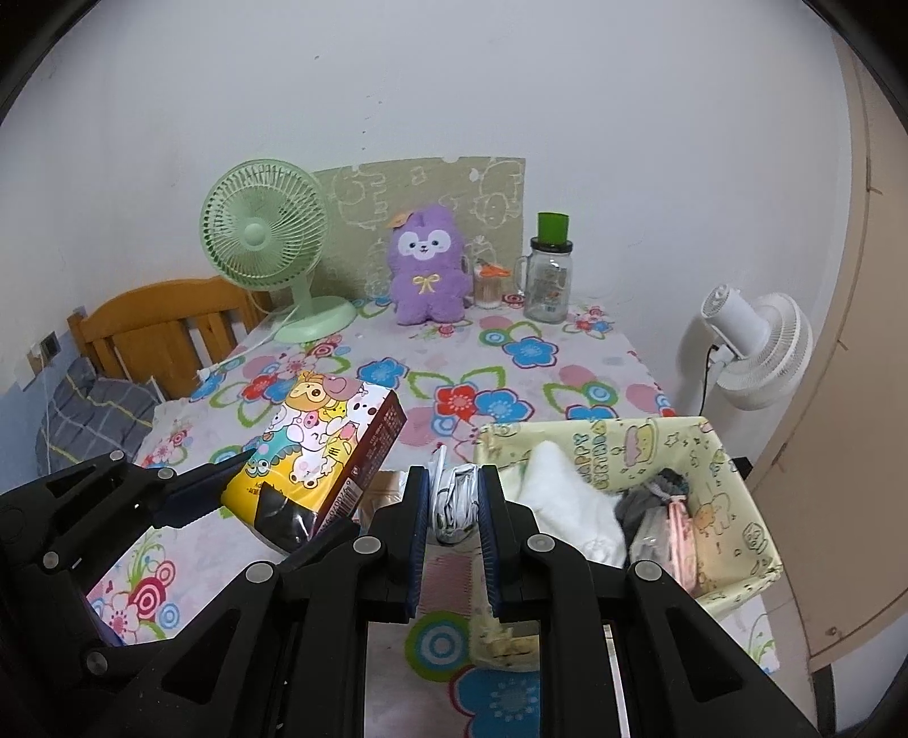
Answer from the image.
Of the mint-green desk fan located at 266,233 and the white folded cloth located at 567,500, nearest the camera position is the white folded cloth.
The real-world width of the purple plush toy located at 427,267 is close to 12.9 cm.
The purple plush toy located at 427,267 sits 56.3 cm from the camera.
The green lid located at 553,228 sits 50.0 cm from the camera.
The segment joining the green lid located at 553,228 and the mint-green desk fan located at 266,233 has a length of 43.9 cm.
